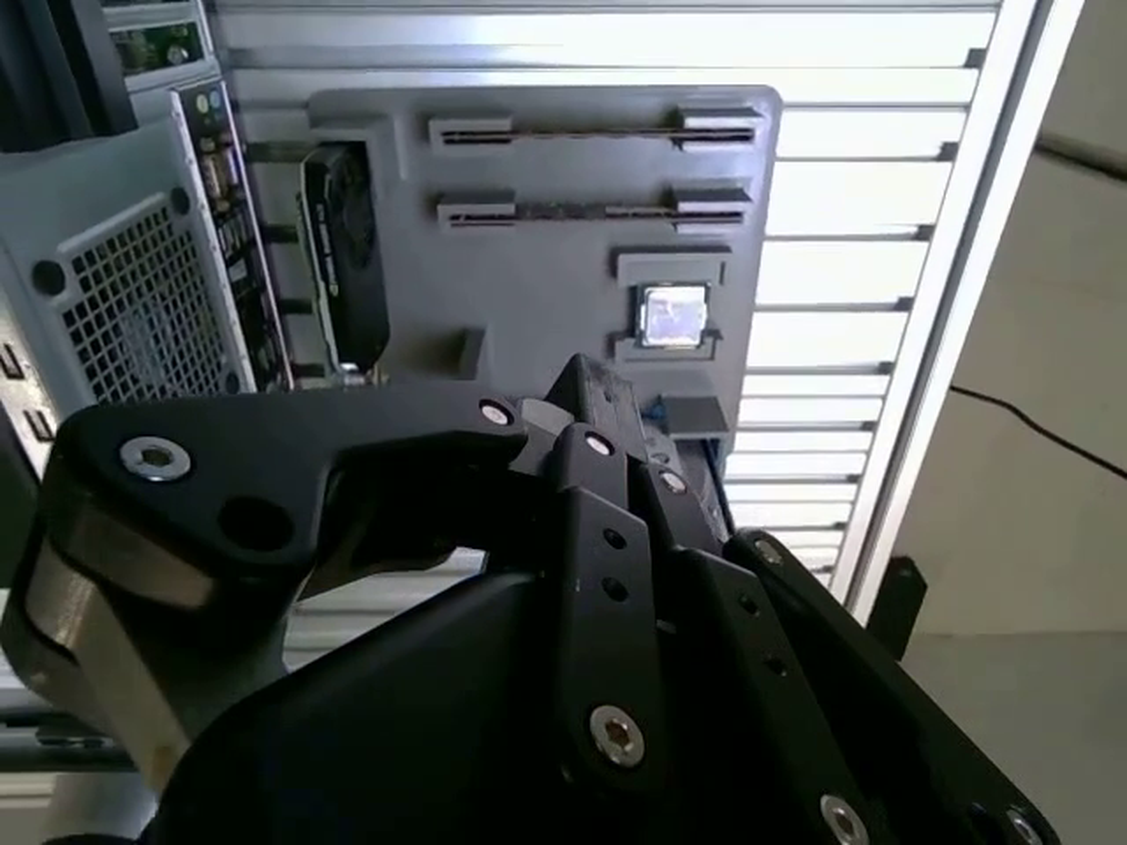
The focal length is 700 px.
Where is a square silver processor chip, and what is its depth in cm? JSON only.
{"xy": [675, 308], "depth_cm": 35.5}
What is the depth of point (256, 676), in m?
0.071
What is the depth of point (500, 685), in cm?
7.1
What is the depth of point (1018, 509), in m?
1.520
